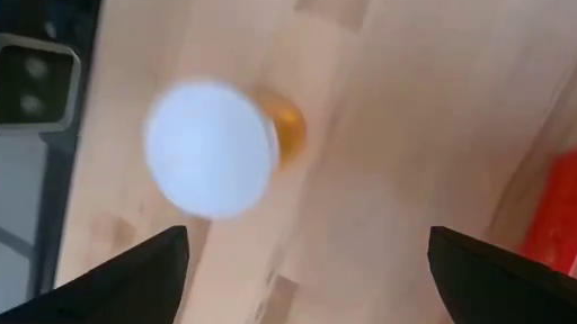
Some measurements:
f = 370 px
Check whether the surface at x=117, y=101 lies at a greater depth than the surface at x=351, y=48.
a) No
b) Yes
Answer:
b
Check whether the surface at x=87, y=145 lies at a greater depth than the surface at x=223, y=145.
a) Yes
b) No
Answer:
a
From where this photo was taken, how far away is the surface at x=280, y=241?
a) 0.360 m
b) 0.189 m
Answer:
b
What is the depth value of the surface at x=299, y=262?
a) 0.384 m
b) 0.188 m
Answer:
b
Judging from the image, how far is the surface at x=193, y=313 from the surface at x=299, y=262?
a) 0.049 m
b) 0.185 m
c) 0.119 m
d) 0.076 m
Answer:
d
What depth would a depth sensor at the camera report for the surface at x=193, y=313?
a) 0.212 m
b) 0.436 m
Answer:
a
